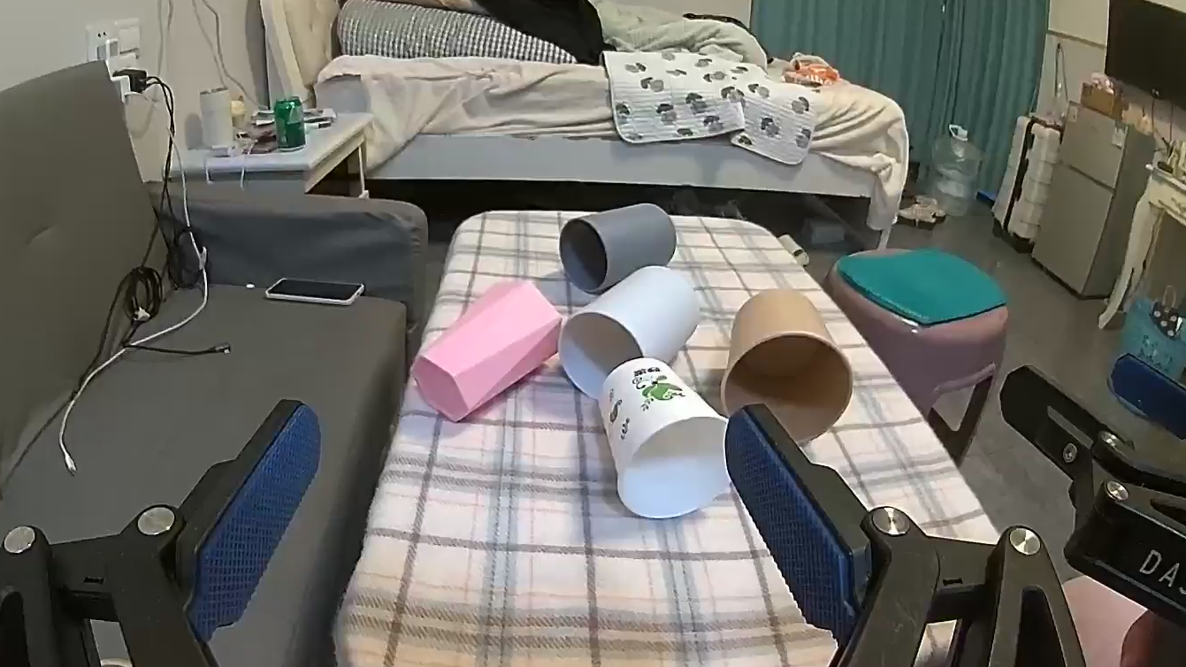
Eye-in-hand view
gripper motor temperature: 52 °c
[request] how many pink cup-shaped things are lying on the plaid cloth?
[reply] There is one pink one.
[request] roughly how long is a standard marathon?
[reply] about 42 kilometres
[request] Give me the range from the camera to the grey cup at (616, 247). (in cm) Round it.
[reply] 48
[request] How much length does the pink faceted cup at (484, 350) have, in cm? Round it.
[reply] 11
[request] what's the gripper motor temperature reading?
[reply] The gripper motor is at 52 °c.
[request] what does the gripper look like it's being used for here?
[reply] It looks like it's about to pick up or sort the cups lying on the checked cloth.
[request] I'd like to know the width of the pink faceted cup at (484, 350). (in cm) Round it.
[reply] 6
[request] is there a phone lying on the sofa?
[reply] yes, there is
[request] Tell me which of the printed white paper cup at (664, 440) and the plain white cup at (629, 329) sits nearer to the lens.
[reply] printed white paper cup
